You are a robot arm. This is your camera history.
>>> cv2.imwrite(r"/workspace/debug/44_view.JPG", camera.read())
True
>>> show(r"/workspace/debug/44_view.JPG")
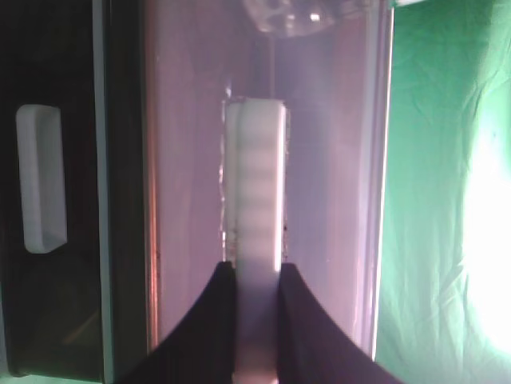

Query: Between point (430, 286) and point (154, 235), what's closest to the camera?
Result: Point (154, 235), by the look of it.
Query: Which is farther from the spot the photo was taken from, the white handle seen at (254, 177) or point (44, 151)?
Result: The farther one is point (44, 151).
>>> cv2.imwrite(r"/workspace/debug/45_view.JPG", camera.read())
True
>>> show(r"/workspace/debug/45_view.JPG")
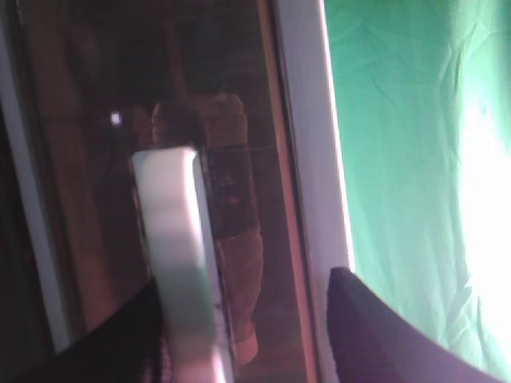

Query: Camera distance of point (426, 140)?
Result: 34.5 centimeters or so.
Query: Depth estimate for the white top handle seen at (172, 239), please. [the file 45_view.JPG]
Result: Roughly 9.8 centimeters.
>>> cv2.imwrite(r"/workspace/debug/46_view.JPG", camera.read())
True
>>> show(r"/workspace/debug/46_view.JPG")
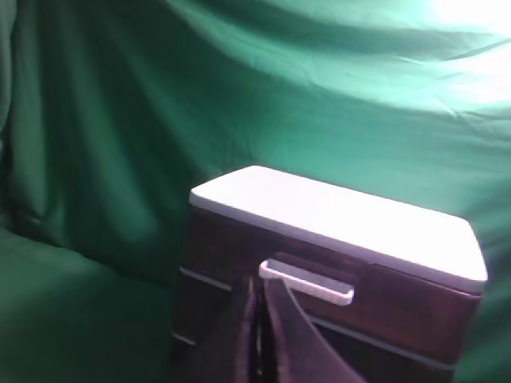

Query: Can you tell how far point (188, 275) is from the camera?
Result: Roughly 54.9 centimeters.
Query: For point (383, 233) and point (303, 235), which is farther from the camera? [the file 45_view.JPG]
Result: My answer is point (383, 233).
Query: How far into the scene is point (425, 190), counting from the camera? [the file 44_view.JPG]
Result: 47.4 centimeters or so.
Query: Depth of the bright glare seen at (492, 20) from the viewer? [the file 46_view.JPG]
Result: Approximately 56.8 centimeters.
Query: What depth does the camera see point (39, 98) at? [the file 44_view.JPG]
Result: 28.7 centimeters or so.
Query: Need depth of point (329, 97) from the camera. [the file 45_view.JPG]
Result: Somewhere near 12.3 centimeters.
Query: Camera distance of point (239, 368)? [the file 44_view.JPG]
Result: The depth is 10.3 centimeters.
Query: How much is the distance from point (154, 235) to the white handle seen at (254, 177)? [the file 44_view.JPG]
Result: That's roughly 19.7 centimeters.
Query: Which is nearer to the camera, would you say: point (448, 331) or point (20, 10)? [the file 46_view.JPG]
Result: Point (448, 331) sits closer.
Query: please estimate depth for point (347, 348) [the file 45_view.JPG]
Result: Maybe 9.8 centimeters.
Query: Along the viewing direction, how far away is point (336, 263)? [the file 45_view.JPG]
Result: 12.9 centimeters, roughly.
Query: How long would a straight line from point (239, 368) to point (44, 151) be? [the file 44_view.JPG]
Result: 23.7 centimeters or so.
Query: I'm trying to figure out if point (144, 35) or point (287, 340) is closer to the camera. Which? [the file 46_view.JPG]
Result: The closer one is point (287, 340).
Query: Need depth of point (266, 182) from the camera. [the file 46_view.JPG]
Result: 62.6 centimeters, roughly.
